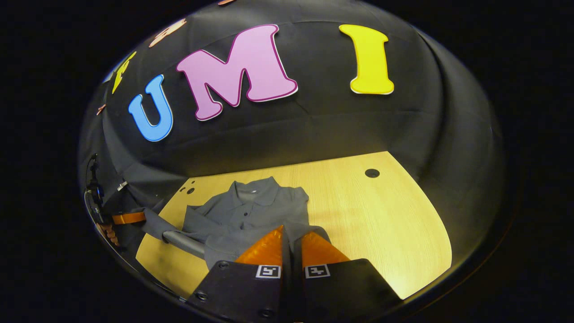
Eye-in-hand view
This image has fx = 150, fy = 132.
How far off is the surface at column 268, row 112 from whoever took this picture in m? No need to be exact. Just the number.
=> 0.42
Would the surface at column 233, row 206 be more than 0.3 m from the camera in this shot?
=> Yes.
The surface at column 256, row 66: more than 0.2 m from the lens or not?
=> Yes.
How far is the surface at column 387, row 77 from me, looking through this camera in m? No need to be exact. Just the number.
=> 0.29
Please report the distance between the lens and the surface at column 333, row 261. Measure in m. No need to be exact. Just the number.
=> 0.07
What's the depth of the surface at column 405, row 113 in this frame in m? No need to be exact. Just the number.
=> 0.37
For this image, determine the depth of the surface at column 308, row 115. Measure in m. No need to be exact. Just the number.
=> 0.43
